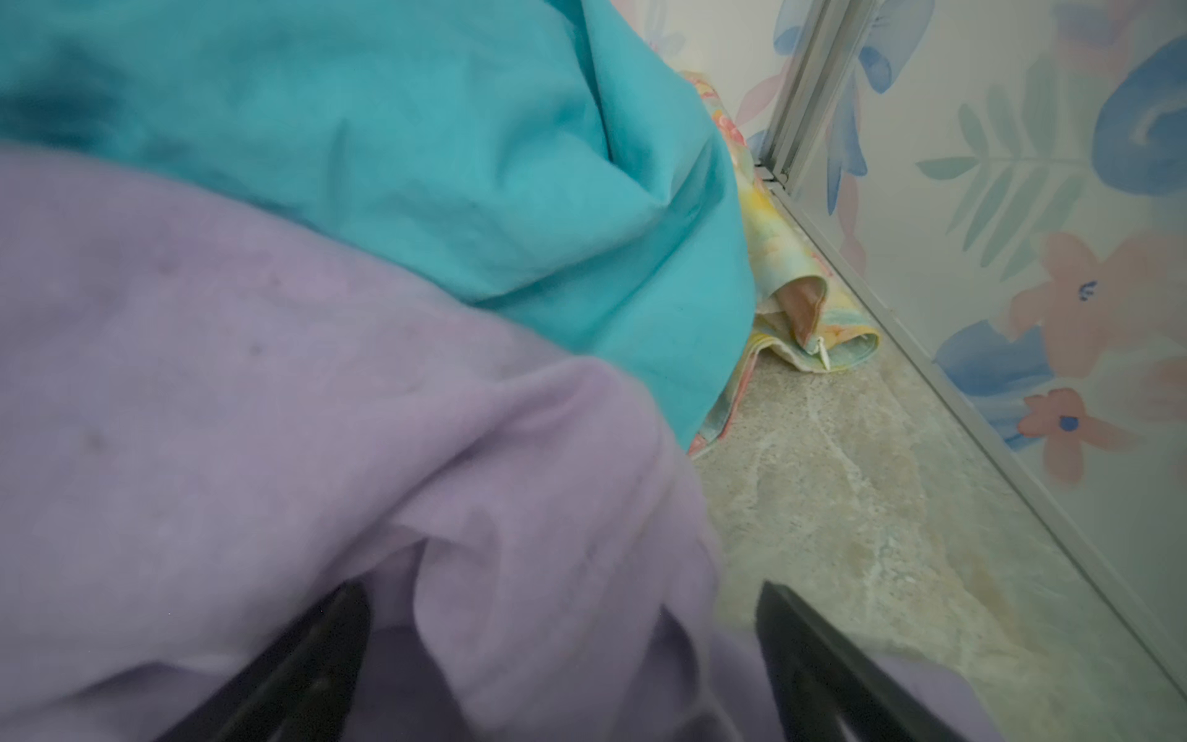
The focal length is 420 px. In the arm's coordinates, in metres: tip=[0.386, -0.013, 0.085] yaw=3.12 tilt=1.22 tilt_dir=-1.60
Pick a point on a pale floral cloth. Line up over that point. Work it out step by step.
Pale floral cloth: at (790, 308)
Going straight down, the gripper lands at: (553, 666)
Offset right in the picture ≈ 0.102 m
Offset up in the picture ≈ 0.113 m
Picture right, in the arm's axes = (cos(yaw), sin(yaw)) = (cos(3.12), sin(3.12)) = (-1.000, 0.022)
Picture up, in the arm's axes = (-sin(yaw), cos(yaw)) = (-0.022, -1.000)
Move = offset right × picture right + offset up × picture up = 0.102 × (-1.000, 0.022) + 0.113 × (-0.022, -1.000) = (-0.104, -0.111) m
Goal = tip + move = (0.386, -0.013) + (-0.104, -0.111) = (0.282, -0.124) m
Length of the move = √((-0.104)² + (-0.111)²) = 0.152 m
Lined up to begin with (within 0.02 m)? 0.152 ≥ 0.02, so no
